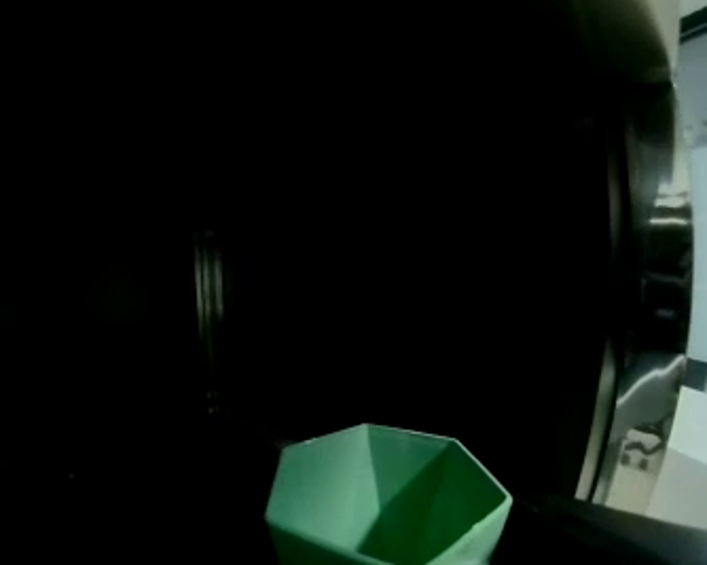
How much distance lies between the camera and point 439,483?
113 millimetres

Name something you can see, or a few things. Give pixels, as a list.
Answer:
- pale green faceted cup [386,559]

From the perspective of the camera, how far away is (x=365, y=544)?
116 millimetres

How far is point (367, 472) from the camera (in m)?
0.12

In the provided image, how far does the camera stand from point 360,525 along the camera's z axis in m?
0.12

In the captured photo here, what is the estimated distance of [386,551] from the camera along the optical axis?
4.50 inches

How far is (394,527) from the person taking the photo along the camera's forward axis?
116 mm

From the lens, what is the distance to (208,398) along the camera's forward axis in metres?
0.38

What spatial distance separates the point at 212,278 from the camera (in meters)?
0.40
